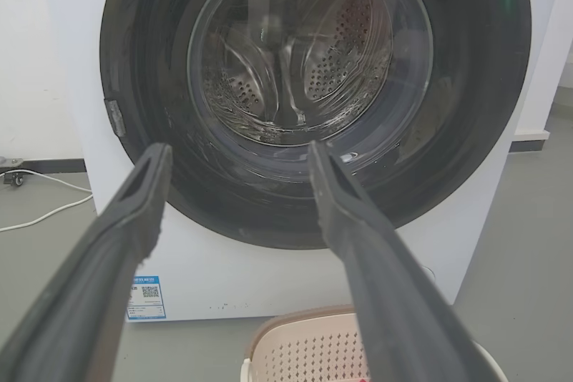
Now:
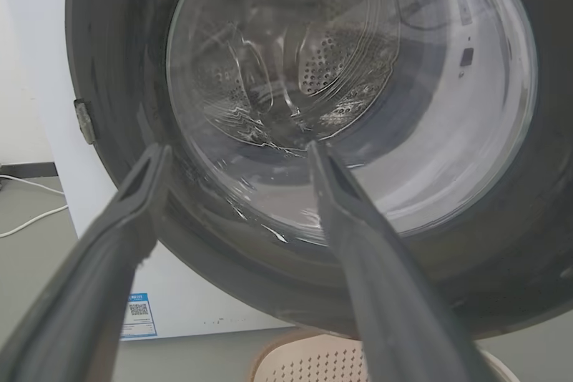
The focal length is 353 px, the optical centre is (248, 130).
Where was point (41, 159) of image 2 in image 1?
[60, 155]
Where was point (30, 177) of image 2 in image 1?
[49, 172]
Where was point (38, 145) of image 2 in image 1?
[61, 141]
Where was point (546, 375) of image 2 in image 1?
[531, 370]
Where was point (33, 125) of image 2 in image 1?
[54, 124]
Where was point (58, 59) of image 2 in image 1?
[92, 62]
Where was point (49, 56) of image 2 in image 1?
[84, 59]
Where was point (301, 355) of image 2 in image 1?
[298, 336]
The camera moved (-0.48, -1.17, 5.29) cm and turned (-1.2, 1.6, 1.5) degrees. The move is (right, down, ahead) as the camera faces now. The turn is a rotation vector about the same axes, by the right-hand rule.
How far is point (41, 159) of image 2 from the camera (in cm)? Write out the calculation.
Match in image 1: (60, 155)
Lens distortion: small
Corrected for the turn = (60, 155) rotated by (1.2, -1.6, -1.5) degrees = (48, 153)
Parallax in x = 48 - 41 = 7 px, too small to triangulate
Depth by eye ~ 107.2 cm
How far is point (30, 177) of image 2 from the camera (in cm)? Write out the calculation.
Match in image 1: (49, 172)
Lens distortion: small
Corrected for the turn = (49, 172) rotated by (1.2, -1.6, -1.5) degrees = (37, 171)
Parallax in x = 37 - 30 = 7 px, too small to triangulate
Depth by eye ~ 110.0 cm
